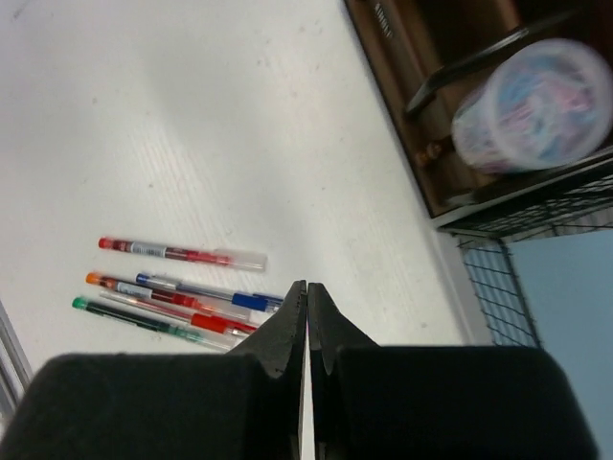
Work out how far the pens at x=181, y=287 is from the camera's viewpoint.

roughly 319mm

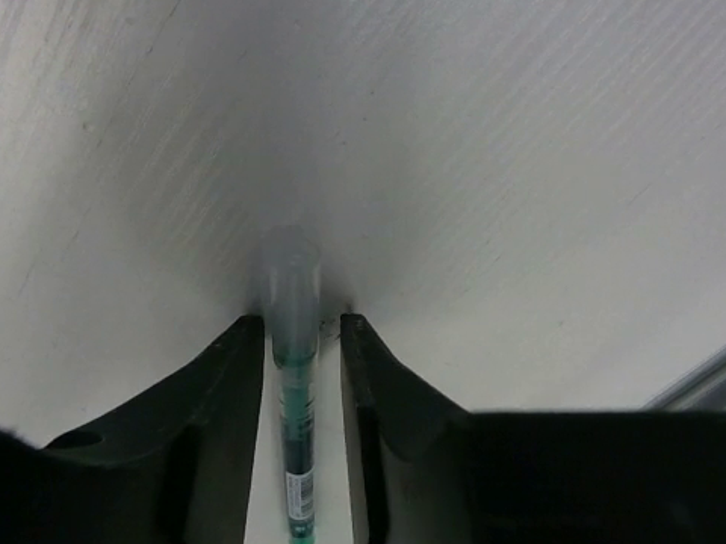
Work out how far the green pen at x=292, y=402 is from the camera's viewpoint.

roughly 157mm

